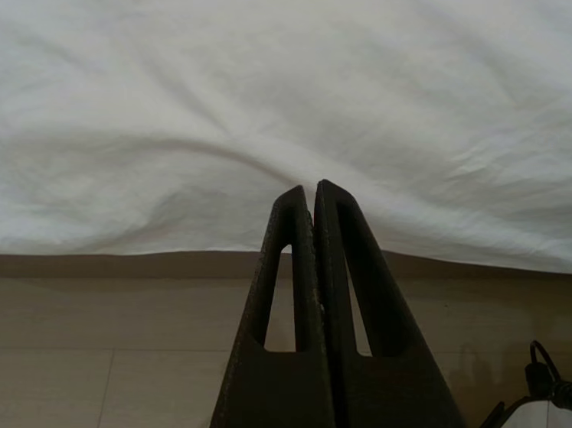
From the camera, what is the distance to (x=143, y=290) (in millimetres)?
846

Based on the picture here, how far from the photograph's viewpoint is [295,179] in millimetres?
374

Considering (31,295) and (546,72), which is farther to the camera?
(31,295)

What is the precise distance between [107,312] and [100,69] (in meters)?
0.56

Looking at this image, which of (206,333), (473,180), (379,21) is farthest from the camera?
(206,333)

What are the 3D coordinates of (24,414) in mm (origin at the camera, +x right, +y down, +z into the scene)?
(-395, 303, 733)

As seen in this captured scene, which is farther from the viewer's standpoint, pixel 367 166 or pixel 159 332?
pixel 159 332

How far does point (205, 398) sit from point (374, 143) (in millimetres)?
533

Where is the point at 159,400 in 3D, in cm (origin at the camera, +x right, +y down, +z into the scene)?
(-19.1, 28.1, 74.4)

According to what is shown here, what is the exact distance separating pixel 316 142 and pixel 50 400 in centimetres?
63.2

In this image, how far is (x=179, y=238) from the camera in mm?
436

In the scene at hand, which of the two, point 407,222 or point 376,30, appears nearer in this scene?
point 376,30

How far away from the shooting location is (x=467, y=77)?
361 millimetres

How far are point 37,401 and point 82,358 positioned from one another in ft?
0.28

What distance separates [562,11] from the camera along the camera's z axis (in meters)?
0.36

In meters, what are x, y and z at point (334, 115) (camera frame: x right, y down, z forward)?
(0.034, -0.071, 0.363)

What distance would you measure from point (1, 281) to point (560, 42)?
88.9cm

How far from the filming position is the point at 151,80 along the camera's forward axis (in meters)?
0.36

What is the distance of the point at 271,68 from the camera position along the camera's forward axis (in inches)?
13.93

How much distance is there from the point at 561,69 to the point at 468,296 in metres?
0.54

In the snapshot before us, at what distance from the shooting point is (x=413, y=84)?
0.36m

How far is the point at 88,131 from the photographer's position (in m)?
0.37

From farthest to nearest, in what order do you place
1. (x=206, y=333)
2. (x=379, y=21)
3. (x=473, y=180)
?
(x=206, y=333) → (x=473, y=180) → (x=379, y=21)
